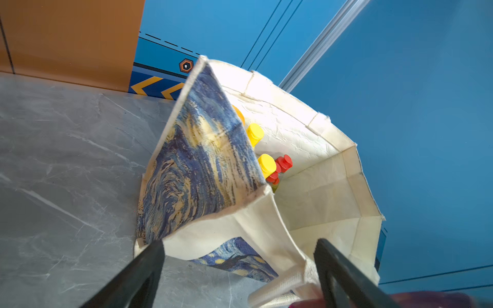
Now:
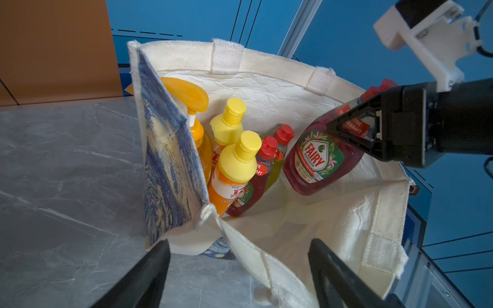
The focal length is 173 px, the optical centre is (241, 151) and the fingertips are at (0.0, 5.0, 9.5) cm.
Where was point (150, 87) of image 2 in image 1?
[204, 93]
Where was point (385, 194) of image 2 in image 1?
[363, 225]
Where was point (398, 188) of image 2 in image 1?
[373, 222]
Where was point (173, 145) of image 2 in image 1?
[220, 142]
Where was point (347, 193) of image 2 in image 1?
[329, 221]
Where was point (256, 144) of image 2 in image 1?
[272, 166]
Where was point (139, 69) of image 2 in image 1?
[197, 77]
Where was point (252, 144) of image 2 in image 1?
[269, 165]
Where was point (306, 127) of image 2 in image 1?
[301, 159]
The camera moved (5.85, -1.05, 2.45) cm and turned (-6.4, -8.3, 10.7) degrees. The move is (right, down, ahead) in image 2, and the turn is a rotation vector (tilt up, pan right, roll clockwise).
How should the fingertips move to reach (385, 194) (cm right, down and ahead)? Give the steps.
Same point in image 1: (363, 225)
Lens distortion: small
Without the rotation = (363, 225) rotated by (6.4, 8.3, -10.7) degrees = (411, 183)
Shift in x = 411 - 385 = 26 px
Pixels from centre = 411 - 241 = 170 px
Depth = (focal length × move right - pixels from centre × move ahead) / shift = (173 × 5.85 - 170 × 2.45) / 26 = (1012.05 - 416.5) / 26 = 595.55 / 26 = 22.9 cm
Right of the camera ≈ 19.2 cm
Down from the camera ≈ 5.4 cm
Offset = (right, down, depth) - fingertips = (19.2, 5.4, 22.9) - (0.0, 5.0, 9.5) = (19.2, 0.4, 13.4) cm
Between the fingers? no
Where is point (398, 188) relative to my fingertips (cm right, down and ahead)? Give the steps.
Same point in image 1: (373, 222)
Lens distortion: small
Without the rotation = (373, 222) rotated by (6.4, 8.3, -10.7) degrees = (423, 178)
Shift in x = 423 - 398 = 25 px
Pixels from centre = 423 - 241 = 182 px
Depth = (focal length × move right - pixels from centre × move ahead) / shift = (173 × 5.85 - 182 × 2.45) / 25 = (1012.05 - 445.9) / 25 = 566.15 / 25 = 22.6 cm
Right of the camera ≈ 20.6 cm
Down from the camera ≈ 4.6 cm
Offset = (right, down, depth) - fingertips = (20.6, 4.6, 22.6) - (0.0, 5.0, 9.5) = (20.6, -0.4, 13.1) cm
Between the fingers? no
